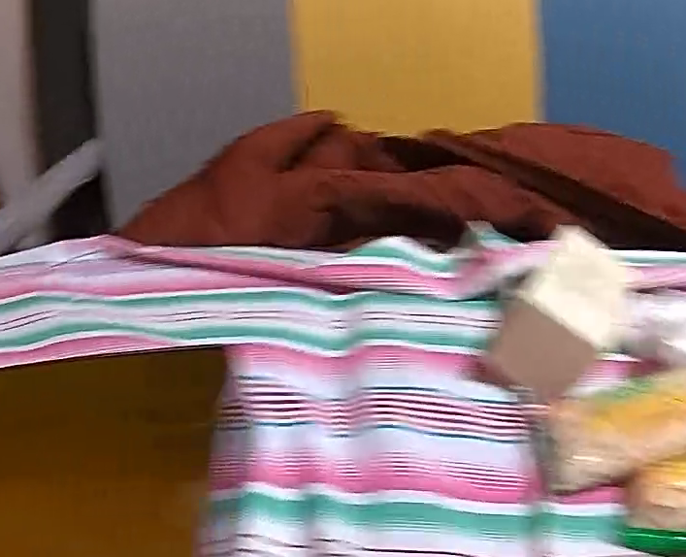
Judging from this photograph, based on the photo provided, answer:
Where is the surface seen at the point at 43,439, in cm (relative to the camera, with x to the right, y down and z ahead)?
(-17.9, 8.7, 31.3)

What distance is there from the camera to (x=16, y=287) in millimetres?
492

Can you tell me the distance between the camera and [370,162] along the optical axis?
633 millimetres

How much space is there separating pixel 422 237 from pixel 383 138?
14.5 cm

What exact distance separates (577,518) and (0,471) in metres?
0.312

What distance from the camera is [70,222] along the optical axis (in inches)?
41.88

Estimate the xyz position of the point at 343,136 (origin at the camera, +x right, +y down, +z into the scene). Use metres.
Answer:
(-0.001, -0.162, 0.664)

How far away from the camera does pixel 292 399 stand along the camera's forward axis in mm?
319

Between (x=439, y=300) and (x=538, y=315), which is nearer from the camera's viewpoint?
(x=538, y=315)

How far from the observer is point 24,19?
1161 mm

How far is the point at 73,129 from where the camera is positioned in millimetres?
1085

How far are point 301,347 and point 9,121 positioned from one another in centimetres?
131.2

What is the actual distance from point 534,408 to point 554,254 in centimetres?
8.4

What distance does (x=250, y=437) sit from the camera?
296 mm

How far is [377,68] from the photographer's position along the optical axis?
90.8 centimetres

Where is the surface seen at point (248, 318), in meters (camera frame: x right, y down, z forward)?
(-0.063, 0.026, 0.397)

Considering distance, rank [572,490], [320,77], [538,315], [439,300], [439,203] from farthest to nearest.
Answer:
1. [320,77]
2. [439,203]
3. [439,300]
4. [538,315]
5. [572,490]

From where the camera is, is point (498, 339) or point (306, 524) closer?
point (306, 524)

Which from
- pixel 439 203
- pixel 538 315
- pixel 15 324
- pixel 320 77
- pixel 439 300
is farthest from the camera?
pixel 320 77

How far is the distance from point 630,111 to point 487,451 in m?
0.808

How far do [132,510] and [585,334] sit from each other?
23.6 cm

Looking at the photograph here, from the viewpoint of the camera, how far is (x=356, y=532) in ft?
0.769

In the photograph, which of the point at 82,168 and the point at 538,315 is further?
the point at 82,168
